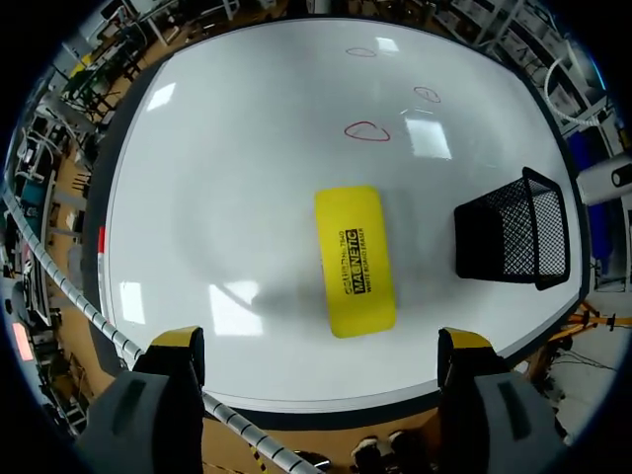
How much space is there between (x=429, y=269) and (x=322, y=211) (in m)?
0.11

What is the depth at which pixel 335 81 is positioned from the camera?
192mm

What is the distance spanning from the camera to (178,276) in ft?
0.55

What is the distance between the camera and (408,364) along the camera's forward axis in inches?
6.26

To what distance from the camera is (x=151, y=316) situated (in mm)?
164

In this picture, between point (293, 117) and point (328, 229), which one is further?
point (293, 117)

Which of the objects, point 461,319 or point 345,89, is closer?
point 461,319

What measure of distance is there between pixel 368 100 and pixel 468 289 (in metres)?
0.23

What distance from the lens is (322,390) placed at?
15.7 centimetres

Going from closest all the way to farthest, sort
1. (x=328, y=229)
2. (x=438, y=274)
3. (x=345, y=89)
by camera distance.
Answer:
(x=328, y=229) < (x=438, y=274) < (x=345, y=89)

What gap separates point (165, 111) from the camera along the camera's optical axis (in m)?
0.19

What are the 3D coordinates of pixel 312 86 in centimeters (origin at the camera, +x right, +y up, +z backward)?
(-1.0, 17.8, -19.1)

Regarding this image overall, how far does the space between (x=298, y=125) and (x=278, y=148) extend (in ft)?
0.11

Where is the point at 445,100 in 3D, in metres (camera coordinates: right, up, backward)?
(0.165, 0.188, -0.192)

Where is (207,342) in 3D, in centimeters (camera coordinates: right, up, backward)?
(-10.9, -9.7, -16.2)

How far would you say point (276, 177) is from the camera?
17.8cm

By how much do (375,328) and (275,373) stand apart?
10.2 cm

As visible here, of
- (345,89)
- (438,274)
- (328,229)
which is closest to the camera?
(328,229)

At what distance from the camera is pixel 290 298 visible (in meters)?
0.17

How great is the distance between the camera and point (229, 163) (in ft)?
0.59

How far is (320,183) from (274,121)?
8.7cm

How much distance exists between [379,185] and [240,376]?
0.732 ft

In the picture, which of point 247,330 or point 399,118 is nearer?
point 247,330
